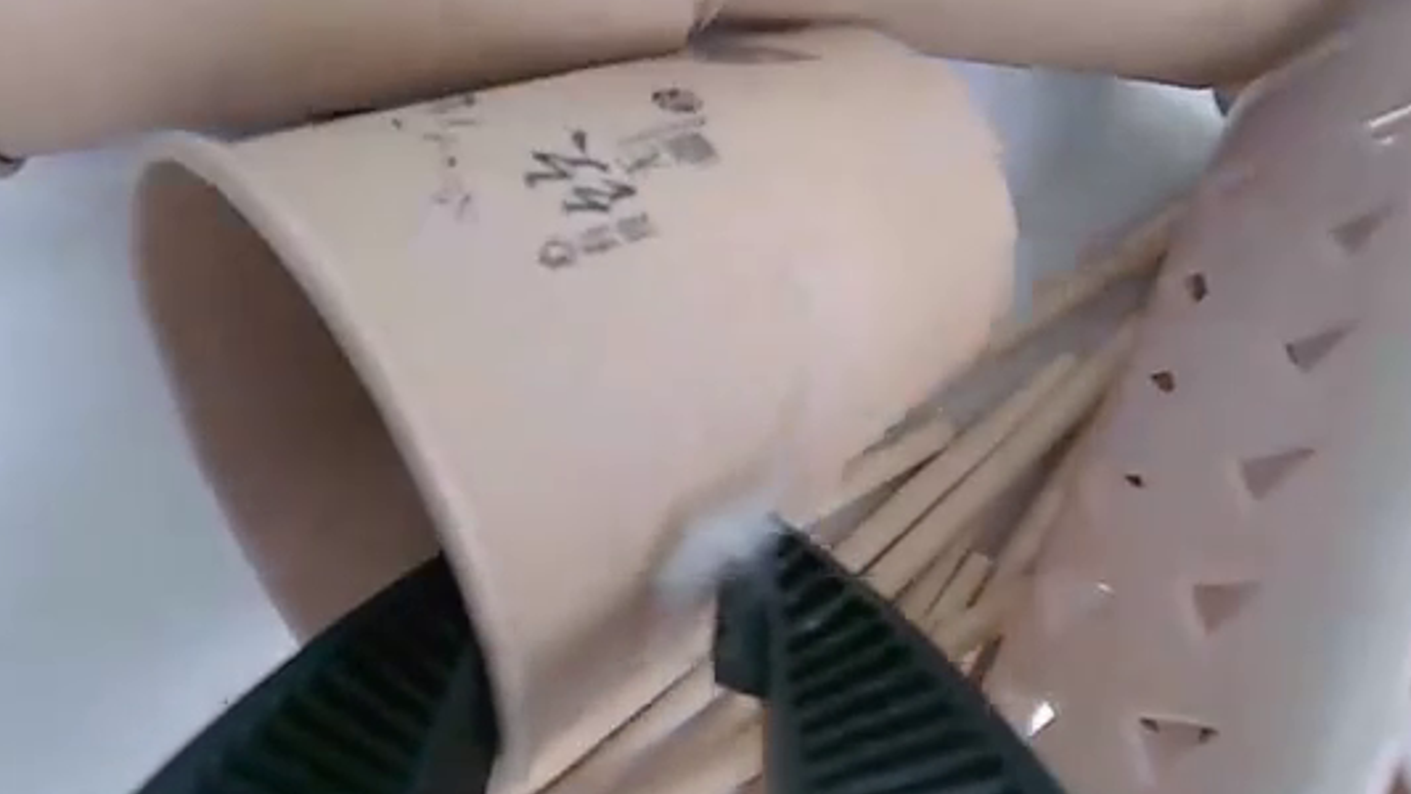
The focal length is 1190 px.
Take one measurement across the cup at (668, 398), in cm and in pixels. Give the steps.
Actual size ≈ 10.2 cm
Opposite edges: (215, 482), (983, 341)
Size in the image = sqrt((983 - 215)^2 + (482 - 341)^2) = 781 px
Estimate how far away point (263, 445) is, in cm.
15.5
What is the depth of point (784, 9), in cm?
14.4
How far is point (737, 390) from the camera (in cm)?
11.9
